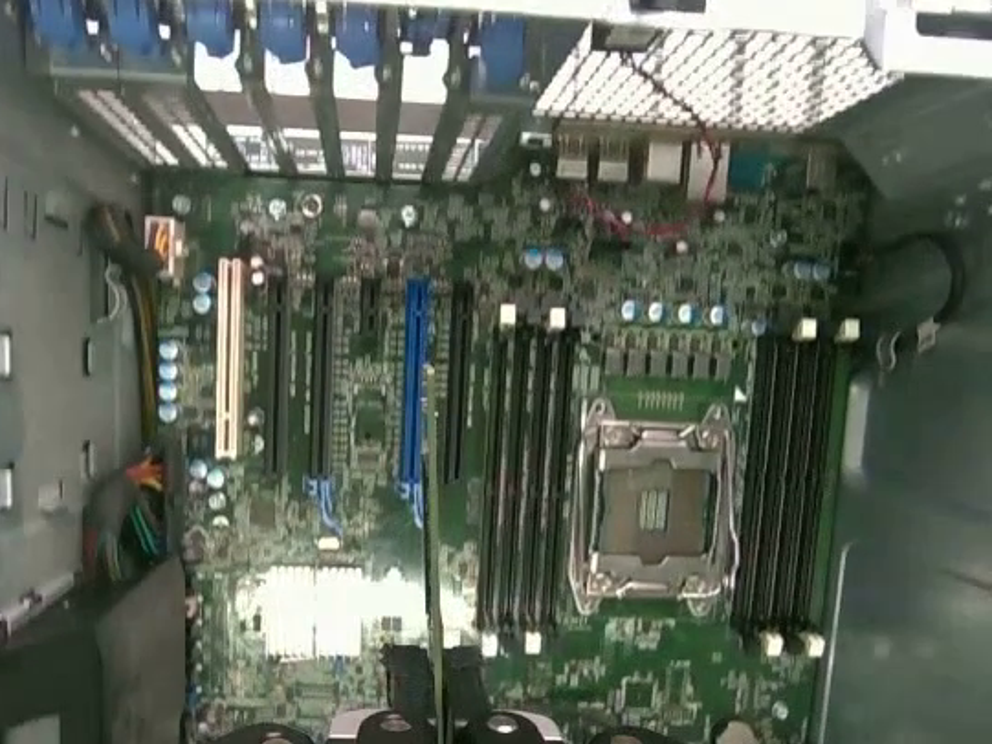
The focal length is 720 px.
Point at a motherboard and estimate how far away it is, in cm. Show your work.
Pixel: (618, 339)
Edges: (159, 420), (835, 463)
Apparent size = sqrt((835 - 159)**2 + (463 - 420)**2) = 677 px
Real size ~ 31.8 cm
Distance from the camera = focal length * real size / apparent size = 720 * 31.8 / 677 = 33.8 cm
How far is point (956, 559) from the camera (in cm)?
27.9
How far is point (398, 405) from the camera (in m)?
0.333
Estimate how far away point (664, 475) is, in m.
0.339
